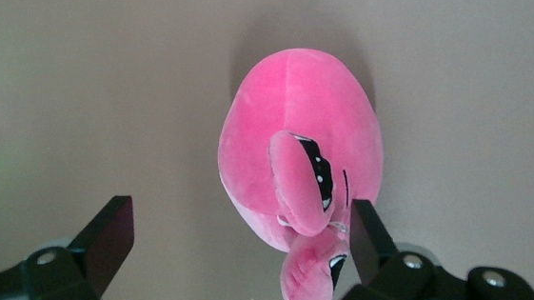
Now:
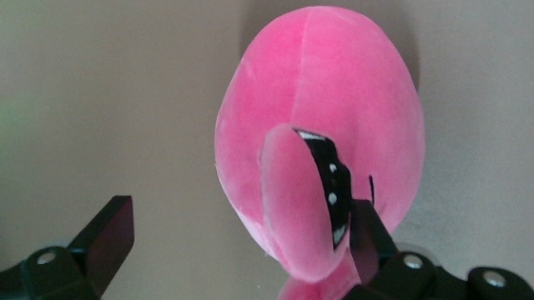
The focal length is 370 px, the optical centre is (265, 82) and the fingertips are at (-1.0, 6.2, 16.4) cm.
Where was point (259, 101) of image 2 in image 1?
[257, 120]
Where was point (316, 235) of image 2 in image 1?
[312, 198]
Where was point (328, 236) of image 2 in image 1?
[320, 201]
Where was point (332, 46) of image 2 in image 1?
[309, 77]
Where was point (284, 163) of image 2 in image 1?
[287, 153]
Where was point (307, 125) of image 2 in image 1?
[297, 132]
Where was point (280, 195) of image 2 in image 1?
[286, 172]
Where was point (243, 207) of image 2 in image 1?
[249, 202]
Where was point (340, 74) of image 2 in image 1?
[317, 97]
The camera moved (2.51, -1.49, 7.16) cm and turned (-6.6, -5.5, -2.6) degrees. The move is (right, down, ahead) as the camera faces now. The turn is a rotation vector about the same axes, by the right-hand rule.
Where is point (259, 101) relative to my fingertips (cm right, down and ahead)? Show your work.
In image 1: (257, 120)
Lens distortion: small
Corrected for the turn = (257, 120) rotated by (6.6, 5.5, 2.6) degrees = (292, 78)
Disparity in x = 292 − 259 = 33 px
Pixels from centre = 292 − 265 = 27 px
Depth = (focal length × move right − pixels from centre × move ahead) / disparity = (370 × 2.51 − 27 × 7.16) / 33 = (928.7 − 193.32) / 33 = 735.38 / 33 = 22.3 cm
Right of the camera = (x − centre x) × depth / focal length = (259 − 265) × 22.3 / 370 = -0.4 cm
Down from the camera = (y − centre y) × depth / focal length = (101 − 82) × 22.3 / 370 = 1.1 cm
From the fingertips = (right, down, depth) − fingertips = (-0.4, 1.1, 22.3) − (-1.0, 6.2, 16.4) = (0.6, -5.1, 5.9) cm
If I closed now, would that point be between the fingertips? no
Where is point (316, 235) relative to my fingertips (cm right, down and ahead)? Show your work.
In image 1: (312, 198)
Lens distortion: small
Corrected for the turn = (312, 198) rotated by (6.6, 5.5, 2.6) degrees = (342, 157)
Disparity in y = 157 − 235 = -78 px
Pixels from centre = 157 − 82 = 75 px
Depth = (focal length × move down − pixels from centre × move ahead) / disparity = (370 × (-1.49) − 75 × 7.16) / (-78) = (-551.3 − 537) / (-78) = -1088.3 / (-78) = 14.0 cm
Right of the camera = (x − centre x) × depth / focal length = (316 − 265) × 14.0 / 370 = 1.9 cm
Down from the camera = (y − centre y) × depth / focal length = (235 − 82) × 14.0 / 370 = 5.8 cm
From the fingertips = (right, down, depth) − fingertips = (1.9, 5.8, 14.0) − (-1.0, 6.2, 16.4) = (2.9, -0.4, -2.4) cm
If I closed now, would that point be between the fingertips? maybe
